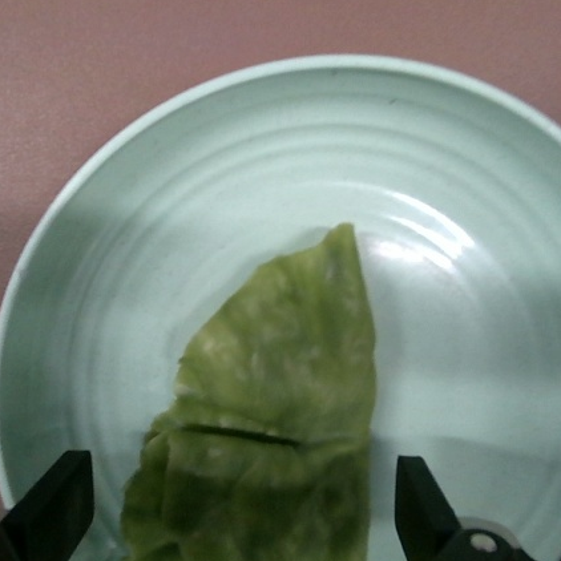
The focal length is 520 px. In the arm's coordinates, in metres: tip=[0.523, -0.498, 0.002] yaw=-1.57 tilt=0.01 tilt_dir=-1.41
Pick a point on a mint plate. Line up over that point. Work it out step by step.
Mint plate: at (513, 226)
Spot straight below the gripper: (245, 479)
Offset right in the image ≈ 0.082 m
Offset up in the image ≈ 0.079 m
Image right, in the arm's axes = (cos(yaw), sin(yaw)) = (cos(-1.57), sin(-1.57)) = (0.001, -1.000)
Image up, in the arm's axes = (-sin(yaw), cos(yaw)) = (1.000, 0.001)
Move = offset right · image right + offset up · image up = 0.082 · (0.001, -1.000) + 0.079 · (1.000, 0.001) = (0.079, -0.082) m
New position = tip + move = (0.523, -0.498) + (0.079, -0.082) = (0.602, -0.580) m
Distance to move = √(0.079² + (-0.082)²) = 0.114 m
Lined up before the move (within 0.02 m)? 0.114 ≥ 0.02, so no
